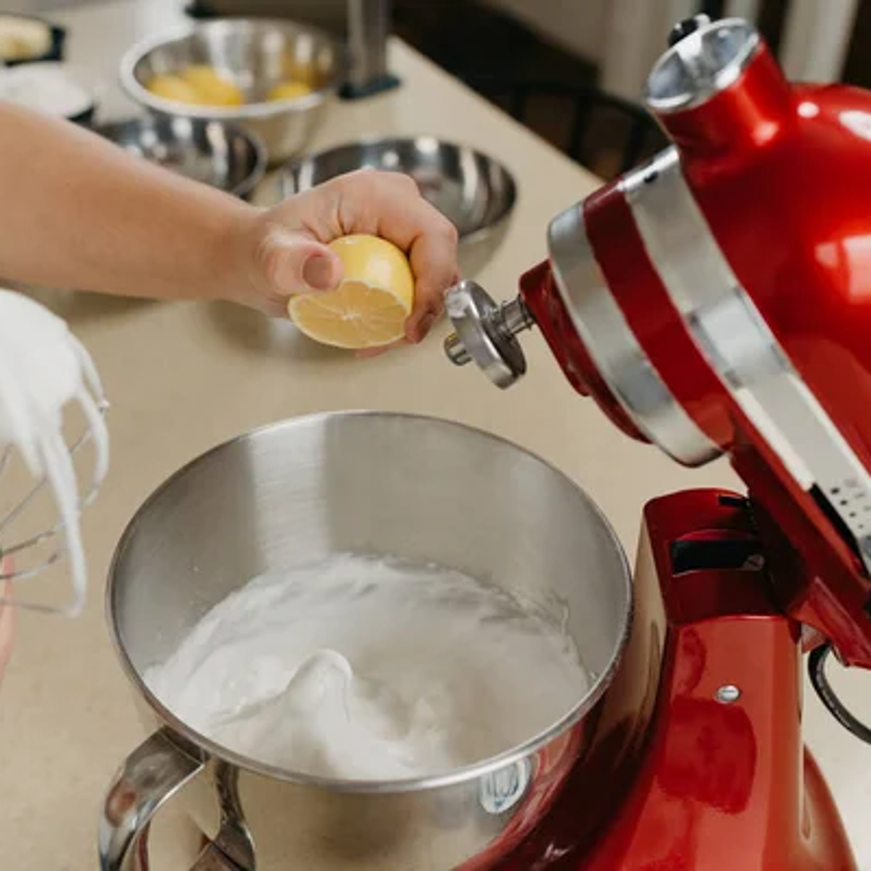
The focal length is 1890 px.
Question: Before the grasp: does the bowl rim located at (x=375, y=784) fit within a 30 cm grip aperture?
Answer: yes

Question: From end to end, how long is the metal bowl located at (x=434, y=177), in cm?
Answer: 18.5 cm

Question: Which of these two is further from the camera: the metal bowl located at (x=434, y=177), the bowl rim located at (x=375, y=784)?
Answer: the metal bowl

